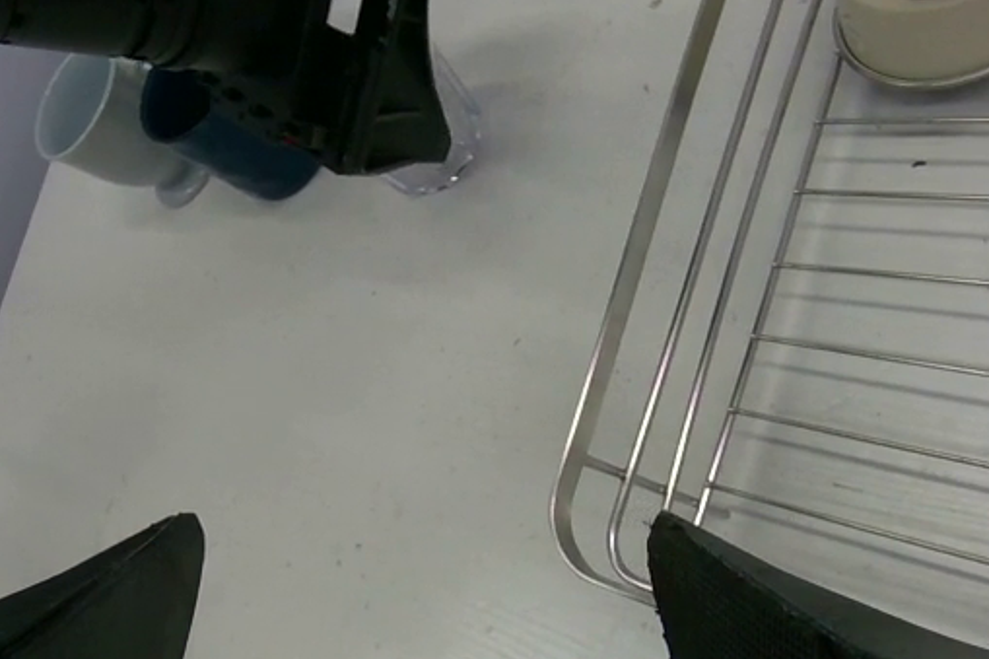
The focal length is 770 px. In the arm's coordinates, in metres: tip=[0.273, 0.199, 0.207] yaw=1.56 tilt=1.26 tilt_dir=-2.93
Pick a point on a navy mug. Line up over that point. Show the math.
Navy mug: pixel (280, 164)
Going straight down, the gripper lands at: (702, 594)
Offset right in the picture: about -0.214 m
Offset up in the picture: about 0.266 m
Picture right, in the arm's axes = (cos(yaw), sin(yaw)) = (cos(1.56), sin(1.56)) = (0.011, 1.000)
Picture up, in the arm's axes = (-sin(yaw), cos(yaw)) = (-1.000, 0.011)
Move = offset right * picture right + offset up * picture up = -0.214 * (0.011, 1.000) + 0.266 * (-1.000, 0.011) = (-0.268, -0.211) m
Goal = tip + move = (0.273, 0.199) + (-0.268, -0.211) = (0.005, -0.012) m
Distance to move = sqrt((-0.268)^2 + (-0.211)^2) = 0.341 m
Lined up before the move (within 0.02 m)? 0.341 >= 0.02, so no
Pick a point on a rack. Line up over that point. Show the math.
Rack: pixel (811, 378)
Going straight down, the gripper lands at: (702, 594)
Offset right in the picture: about 0.051 m
Offset up in the picture: about 0.080 m
Picture right, in the arm's axes = (cos(yaw), sin(yaw)) = (cos(1.56), sin(1.56)) = (0.011, 1.000)
Picture up, in the arm's axes = (-sin(yaw), cos(yaw)) = (-1.000, 0.011)
Move = offset right * picture right + offset up * picture up = 0.051 * (0.011, 1.000) + 0.080 * (-1.000, 0.011) = (-0.079, 0.052) m
Goal = tip + move = (0.273, 0.199) + (-0.079, 0.052) = (0.194, 0.251) m
Distance to move = sqrt((-0.079)^2 + 0.052^2) = 0.095 m
Lined up before the move (within 0.02 m)? 0.095 >= 0.02, so no
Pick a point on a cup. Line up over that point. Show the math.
Cup: pixel (90, 131)
Going straight down, the gripper lands at: (702, 594)
Offset right in the picture: about -0.313 m
Offset up in the picture: about 0.290 m
Picture right, in the arm's axes = (cos(yaw), sin(yaw)) = (cos(1.56), sin(1.56)) = (0.011, 1.000)
Picture up, in the arm's axes = (-sin(yaw), cos(yaw)) = (-1.000, 0.011)
Move = offset right * picture right + offset up * picture up = -0.313 * (0.011, 1.000) + 0.290 * (-1.000, 0.011) = (-0.293, -0.310) m
Goal = tip + move = (0.273, 0.199) + (-0.293, -0.310) = (-0.020, -0.111) m
Distance to move = sqrt((-0.293)^2 + (-0.310)^2) = 0.427 m
Lined up before the move (within 0.02 m)? 0.427 >= 0.02, so no
